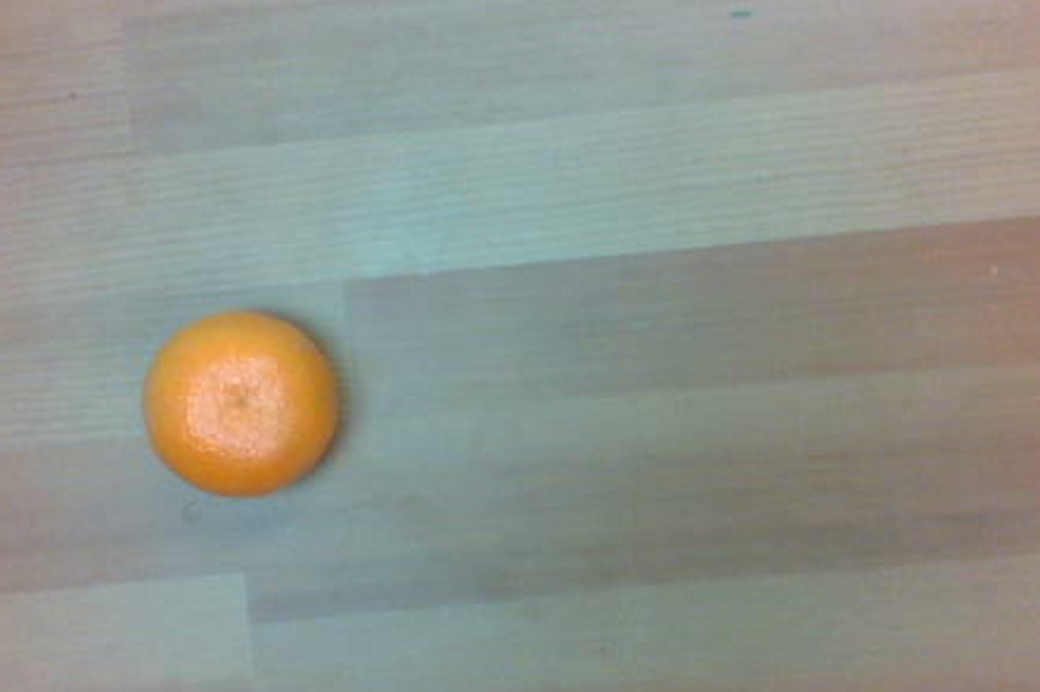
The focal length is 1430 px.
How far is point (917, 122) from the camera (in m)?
0.436
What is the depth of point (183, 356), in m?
0.402
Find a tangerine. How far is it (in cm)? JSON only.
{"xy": [242, 404], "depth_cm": 39.8}
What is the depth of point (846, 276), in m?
0.435
